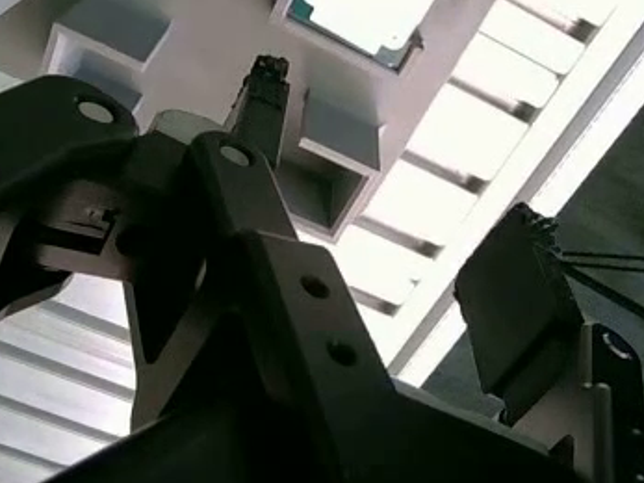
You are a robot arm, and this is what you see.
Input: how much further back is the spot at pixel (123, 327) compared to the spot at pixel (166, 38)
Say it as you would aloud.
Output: one hundred two millimetres
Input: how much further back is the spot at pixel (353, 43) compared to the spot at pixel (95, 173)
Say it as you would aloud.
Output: one hundred seventy-four millimetres
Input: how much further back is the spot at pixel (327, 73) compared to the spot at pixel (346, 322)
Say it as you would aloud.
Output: two hundred twelve millimetres
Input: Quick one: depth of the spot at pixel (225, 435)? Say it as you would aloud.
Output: seventy-three millimetres
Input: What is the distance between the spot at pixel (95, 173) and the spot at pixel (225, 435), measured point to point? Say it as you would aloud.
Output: forty-five millimetres
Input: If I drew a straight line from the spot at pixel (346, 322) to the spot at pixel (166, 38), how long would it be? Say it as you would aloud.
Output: two hundred twenty-eight millimetres
